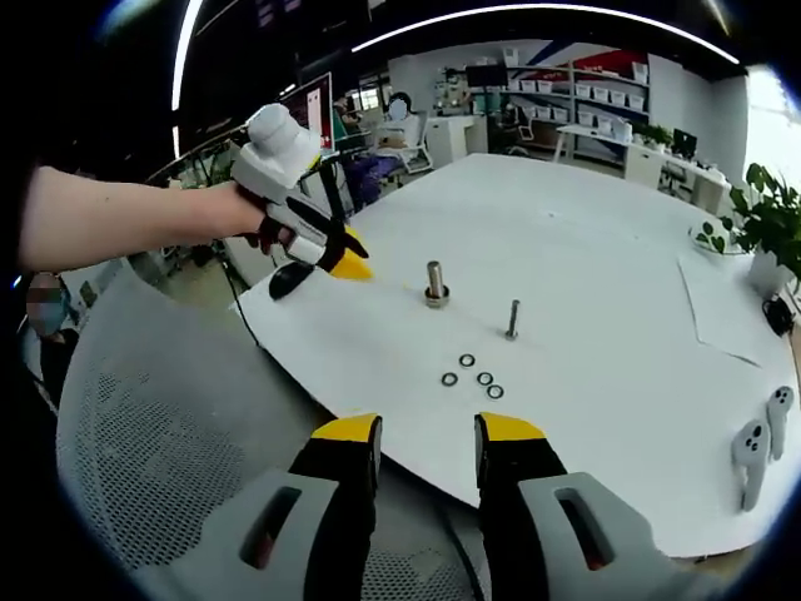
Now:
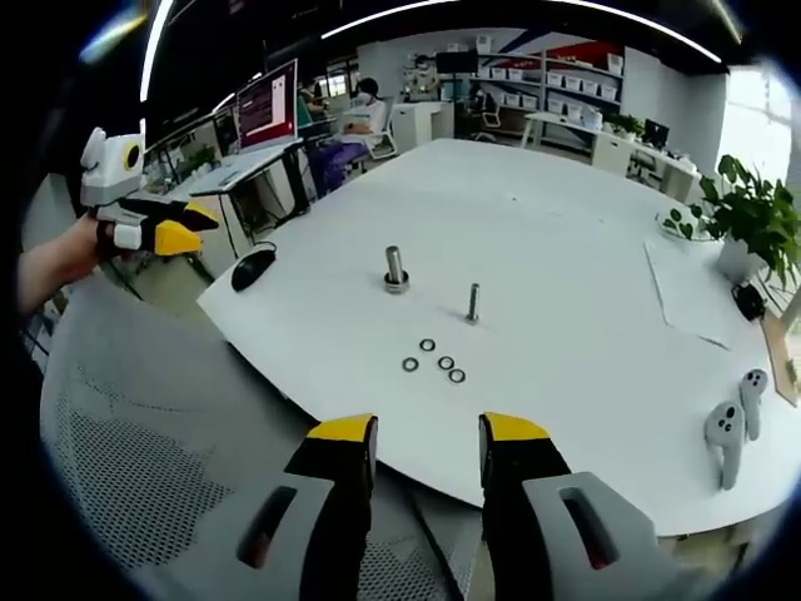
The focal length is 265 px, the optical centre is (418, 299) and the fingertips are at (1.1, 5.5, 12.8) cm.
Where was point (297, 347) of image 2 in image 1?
[334, 357]
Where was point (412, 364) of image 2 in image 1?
[452, 379]
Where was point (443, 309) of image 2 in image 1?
[483, 325]
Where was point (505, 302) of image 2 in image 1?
[542, 318]
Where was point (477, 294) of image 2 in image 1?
[518, 311]
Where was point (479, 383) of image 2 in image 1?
[517, 399]
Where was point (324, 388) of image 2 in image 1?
[360, 399]
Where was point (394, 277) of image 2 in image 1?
[435, 291]
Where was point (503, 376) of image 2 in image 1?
[540, 392]
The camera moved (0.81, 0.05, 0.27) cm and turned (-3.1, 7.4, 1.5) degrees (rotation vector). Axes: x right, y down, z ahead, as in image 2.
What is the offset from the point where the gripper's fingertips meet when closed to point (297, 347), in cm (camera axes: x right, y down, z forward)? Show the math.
In image 1: (334, 357)
Lens distortion: small
Corrected for the turn = (334, 357) rotated by (3.1, -7.4, -1.5) degrees = (297, 347)
Disparity in x = 297 - 297 = 0 px, too small to triangulate
Depth by eye: about 32.3 cm
Right of the camera: about -16.2 cm
Down from the camera: about 6.4 cm
Offset = (right, down, depth) - fingertips = (-16.2, 6.4, 32.3) - (1.1, 5.5, 12.8) = (-17.3, 0.9, 19.5) cm
Between the fingers? no
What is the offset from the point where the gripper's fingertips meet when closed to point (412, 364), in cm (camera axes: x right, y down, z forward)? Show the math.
In image 1: (452, 379)
Lens distortion: small
Corrected for the turn = (452, 379) rotated by (3.1, -7.4, -1.5) degrees = (419, 363)
Disparity in x = 419 - 412 = 7 px, too small to triangulate
Depth by eye: about 29.6 cm
Right of the camera: about -0.6 cm
Down from the camera: about 7.4 cm
Offset = (right, down, depth) - fingertips = (-0.6, 7.4, 29.6) - (1.1, 5.5, 12.8) = (-1.7, 1.9, 16.8) cm
Between the fingers? no
